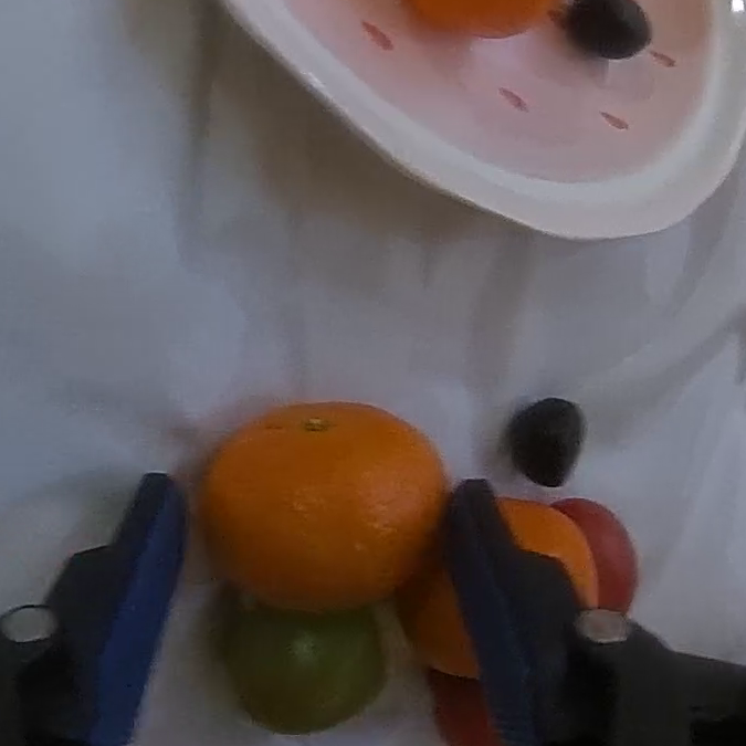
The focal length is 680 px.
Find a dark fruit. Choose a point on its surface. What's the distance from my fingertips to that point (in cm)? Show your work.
Where the fingertips would meet: at (310, 501), depth ~ 13.1 cm
Dark fruit: at (547, 439), depth ~ 15.2 cm
Forward = object depth - fingertip depth = 15.2 - 13.1 = 2.1 cm
Right of the fingertips ~ 5.5 cm
Down from the fingertips ~ -0.8 cm
Total distance = sqrt(forward**2 + right**2 + down**2) = sqrt(2.1**2 + 5.5**2 + (-0.8)**2) = 5.9 cm
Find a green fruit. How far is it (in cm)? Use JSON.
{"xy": [304, 665], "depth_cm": 11.2}
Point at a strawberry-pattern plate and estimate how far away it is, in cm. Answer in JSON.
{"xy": [729, 146], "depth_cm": 16.1}
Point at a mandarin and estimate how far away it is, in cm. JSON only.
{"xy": [323, 502], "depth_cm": 10.6}
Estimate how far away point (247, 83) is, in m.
0.123
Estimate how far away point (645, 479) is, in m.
0.177
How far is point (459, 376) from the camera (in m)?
0.151
